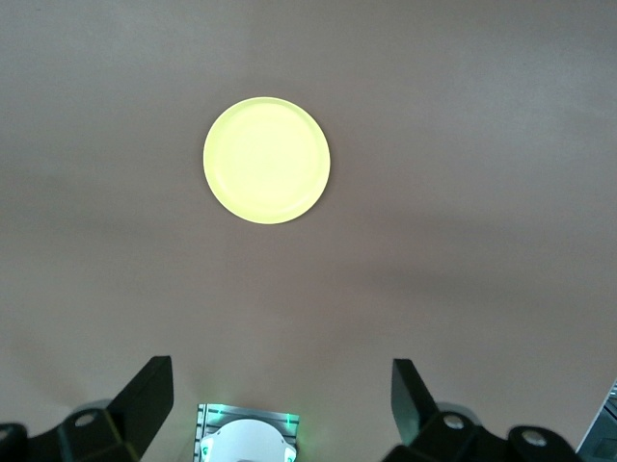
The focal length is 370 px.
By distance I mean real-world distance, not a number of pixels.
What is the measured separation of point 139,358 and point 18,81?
47.9 centimetres

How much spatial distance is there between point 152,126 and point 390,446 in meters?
0.734

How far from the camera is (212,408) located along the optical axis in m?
0.711

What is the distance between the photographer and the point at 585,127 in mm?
553

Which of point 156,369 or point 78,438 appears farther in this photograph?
point 156,369

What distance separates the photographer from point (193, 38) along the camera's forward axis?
0.510 metres

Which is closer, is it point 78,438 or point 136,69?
point 78,438

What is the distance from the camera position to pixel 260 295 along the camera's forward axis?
635mm

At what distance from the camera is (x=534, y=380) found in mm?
698

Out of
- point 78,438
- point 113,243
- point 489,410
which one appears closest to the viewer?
point 78,438

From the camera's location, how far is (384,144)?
55.8 cm

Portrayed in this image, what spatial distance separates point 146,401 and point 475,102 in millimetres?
566

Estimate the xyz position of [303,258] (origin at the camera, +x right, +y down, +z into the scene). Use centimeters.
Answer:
(-1.3, 4.3, 61.5)

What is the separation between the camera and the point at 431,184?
1.895 ft

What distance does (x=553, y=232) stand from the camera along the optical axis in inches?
23.79

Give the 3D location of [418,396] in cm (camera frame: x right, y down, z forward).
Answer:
(3.5, 5.3, 11.9)

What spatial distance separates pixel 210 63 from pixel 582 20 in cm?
51.6
